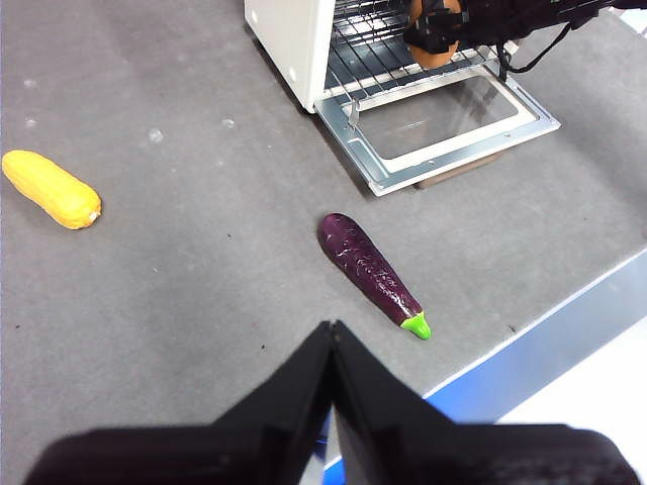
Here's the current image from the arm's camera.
Looking from the camera, on which side of the purple eggplant near (347, 245) would you find the yellow squash near (68, 199), left or right? Answer: left
If you packed items into a bag while scanning the picture left to right, would the yellow squash near (68, 199) go in after the purple eggplant near (347, 245)? Answer: no
